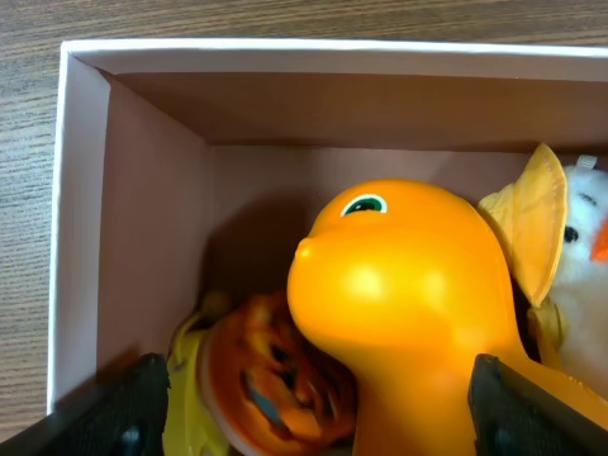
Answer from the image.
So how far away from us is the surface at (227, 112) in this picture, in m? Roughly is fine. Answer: Its depth is about 0.11 m.
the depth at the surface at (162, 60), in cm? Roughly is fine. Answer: 8 cm.
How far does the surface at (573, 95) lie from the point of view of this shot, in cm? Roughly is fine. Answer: It's 9 cm away.
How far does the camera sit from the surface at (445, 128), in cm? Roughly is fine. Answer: Depth: 12 cm.
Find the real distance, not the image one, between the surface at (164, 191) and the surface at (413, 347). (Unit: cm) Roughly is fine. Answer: Looks like 8 cm.
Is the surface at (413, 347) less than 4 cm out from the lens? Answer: nope
